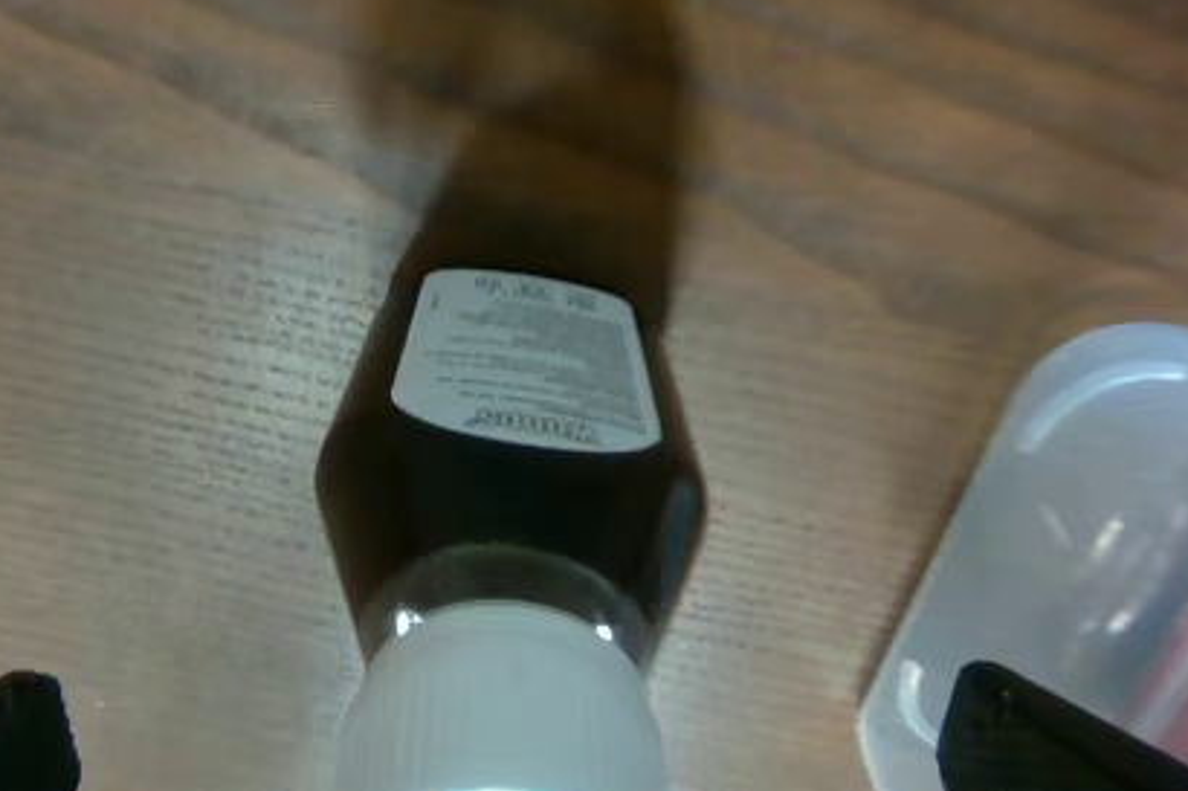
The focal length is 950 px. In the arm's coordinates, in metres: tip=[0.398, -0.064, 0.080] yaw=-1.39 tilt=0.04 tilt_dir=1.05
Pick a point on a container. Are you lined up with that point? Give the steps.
Container: pixel (1166, 569)
Where the gripper would land: (492, 366)
Offset right in the image: about 0.137 m
Offset up in the image: about -0.041 m
Image right, in the arm's axes = (cos(yaw), sin(yaw)) = (cos(-1.39), sin(-1.39)) = (0.180, -0.984)
Image up, in the arm's axes = (-sin(yaw), cos(yaw)) = (0.984, 0.180)
Move = offset right * image right + offset up * image up = 0.137 * (0.180, -0.984) + (-0.041) * (0.984, 0.180) = (-0.016, -0.142) m
Goal = tip + move = (0.398, -0.064) + (-0.016, -0.142) = (0.382, -0.206) m
Length of the move = sqrt((-0.016)^2 + (-0.142)^2) = 0.143 m
Lined up (within 0.02 m)? 0.143 >= 0.02, so no
